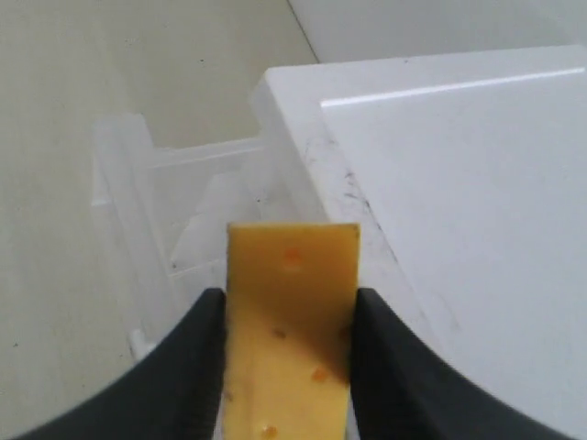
<question>When you look at this photo, can you tell me which of the two, the point at (x=448, y=283) or the point at (x=564, y=172), is positioned farther away from the camera that took it?</question>
<answer>point at (x=564, y=172)</answer>
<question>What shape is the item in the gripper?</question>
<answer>Rectangular, like a block</answer>
<question>Pick the nearer of the spot at (x=440, y=183) and the spot at (x=292, y=335).</question>
<answer>spot at (x=292, y=335)</answer>
<question>Work out whether the point at (x=25, y=50) or the point at (x=101, y=386) is the more distant one.</question>
<answer>point at (x=25, y=50)</answer>
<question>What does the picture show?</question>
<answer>A dark gripper holds an orange-yellow block with reddish spots near a white boxy object and a clear plastic piece.</answer>
<question>Quick sanity check: the point at (x=326, y=148) more than 40 centimetres out from the camera?</question>
<answer>no</answer>
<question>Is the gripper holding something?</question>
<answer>Yes, there is an object between its fingers.</answer>
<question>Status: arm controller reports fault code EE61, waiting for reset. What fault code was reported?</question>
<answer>EE61</answer>
